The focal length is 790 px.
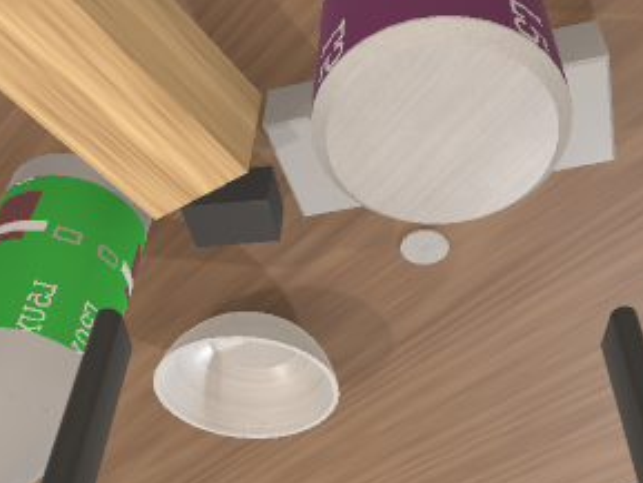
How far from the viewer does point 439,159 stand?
0.198m

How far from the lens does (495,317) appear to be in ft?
1.446

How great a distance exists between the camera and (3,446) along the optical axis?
288 mm

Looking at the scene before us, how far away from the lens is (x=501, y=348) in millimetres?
462

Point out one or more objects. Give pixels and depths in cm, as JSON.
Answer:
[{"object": "block", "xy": [101, 56], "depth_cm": 26.9}, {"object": "bottle", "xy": [21, 332], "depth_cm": 30.2}, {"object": "coin", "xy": [423, 245], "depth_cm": 39.8}, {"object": "can", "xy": [434, 41], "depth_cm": 17.4}, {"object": "bowl", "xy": [248, 377], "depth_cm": 48.2}]

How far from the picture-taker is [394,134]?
19.3 cm

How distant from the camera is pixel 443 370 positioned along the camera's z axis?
481mm

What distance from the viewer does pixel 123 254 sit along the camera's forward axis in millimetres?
355

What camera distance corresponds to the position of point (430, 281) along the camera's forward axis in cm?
42.1
